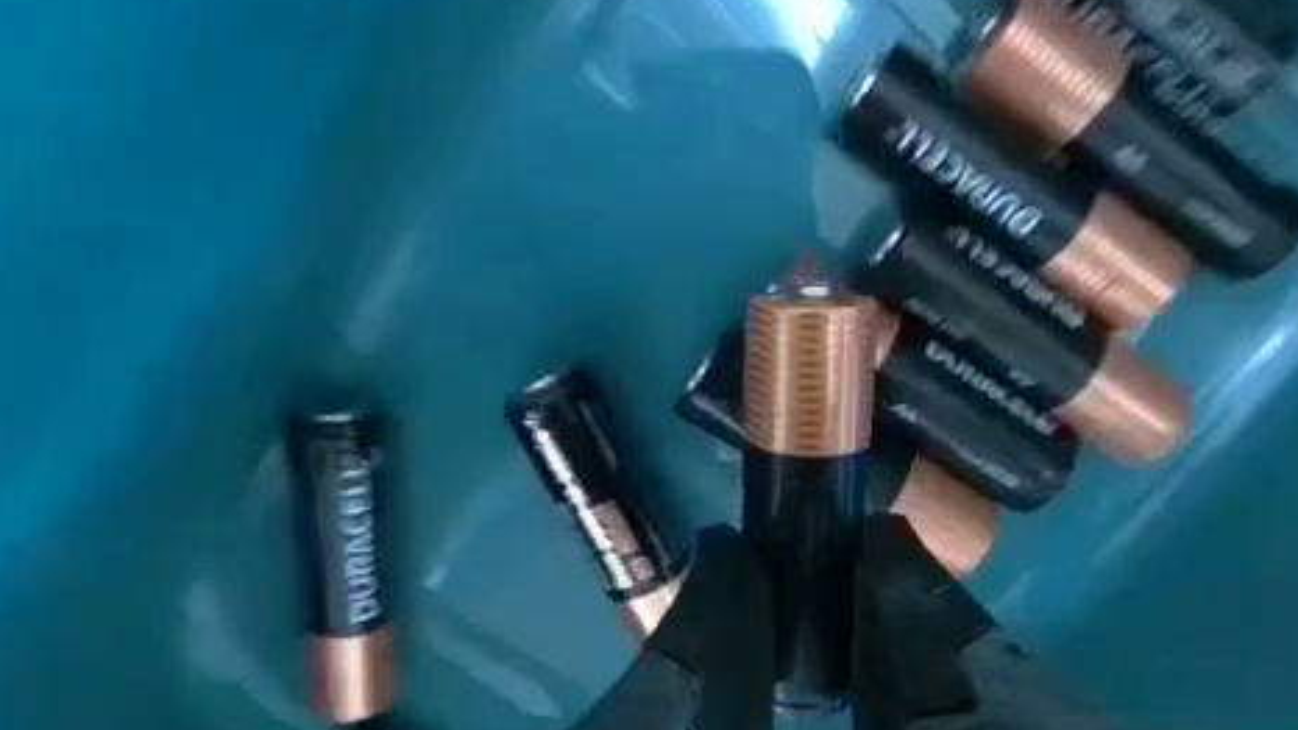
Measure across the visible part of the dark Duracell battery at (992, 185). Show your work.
Actual span ≈ 4.7 cm
Opposite edges: (857, 89), (1163, 307)
Span in the image = √((1163 - 857)² + (307 - 89)²) = 376 px
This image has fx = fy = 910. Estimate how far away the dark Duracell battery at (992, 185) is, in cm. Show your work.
Distance = focal length · actual span / span in the image = 910 · 4.7 / 376 = 11.4 cm
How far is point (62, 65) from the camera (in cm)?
6.0
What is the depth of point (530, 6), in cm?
11.0
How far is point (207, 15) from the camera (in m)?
0.069
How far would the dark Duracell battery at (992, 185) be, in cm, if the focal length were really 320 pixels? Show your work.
Distance = focal length · actual span / span in the image = 320 · 4.7 / 376 = 4.0 cm
